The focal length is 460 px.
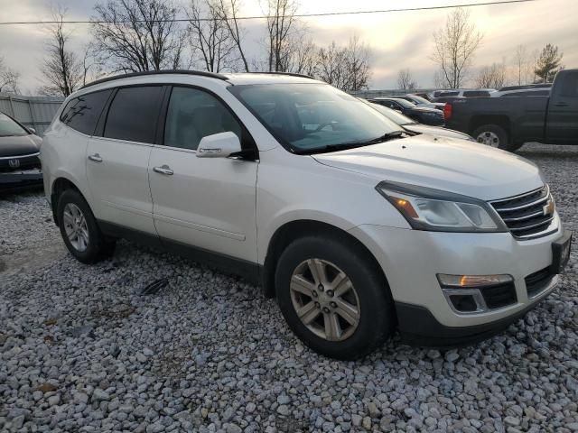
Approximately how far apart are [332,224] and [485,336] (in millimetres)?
1026

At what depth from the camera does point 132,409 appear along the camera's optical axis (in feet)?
8.23

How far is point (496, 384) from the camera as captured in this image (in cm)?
254

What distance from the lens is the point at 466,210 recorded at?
2342 millimetres

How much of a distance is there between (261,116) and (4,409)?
2332 mm

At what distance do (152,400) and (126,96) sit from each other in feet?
8.84

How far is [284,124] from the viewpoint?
3.17 metres

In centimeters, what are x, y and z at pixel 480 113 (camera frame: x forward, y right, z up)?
(1016, 428, 231)

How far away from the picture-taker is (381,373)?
8.80 feet

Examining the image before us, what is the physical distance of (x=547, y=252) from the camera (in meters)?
2.53

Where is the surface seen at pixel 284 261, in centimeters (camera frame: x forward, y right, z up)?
(283, -3, -28)

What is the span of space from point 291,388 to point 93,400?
1132mm

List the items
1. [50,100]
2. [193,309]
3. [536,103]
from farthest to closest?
1. [50,100]
2. [536,103]
3. [193,309]

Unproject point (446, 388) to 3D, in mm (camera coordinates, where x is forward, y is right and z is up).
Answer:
(2539, 879, -960)

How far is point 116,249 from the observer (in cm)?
502

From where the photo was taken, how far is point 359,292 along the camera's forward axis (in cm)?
252

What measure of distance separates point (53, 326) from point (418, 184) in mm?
2878

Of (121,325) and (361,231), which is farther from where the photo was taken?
(121,325)

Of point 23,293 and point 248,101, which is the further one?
point 23,293

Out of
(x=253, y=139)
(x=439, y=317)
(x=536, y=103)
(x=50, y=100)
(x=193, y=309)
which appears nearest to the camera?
(x=439, y=317)

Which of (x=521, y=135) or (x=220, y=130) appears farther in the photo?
(x=521, y=135)

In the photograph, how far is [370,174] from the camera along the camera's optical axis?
2.54 m

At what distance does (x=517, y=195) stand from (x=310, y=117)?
1.55 metres
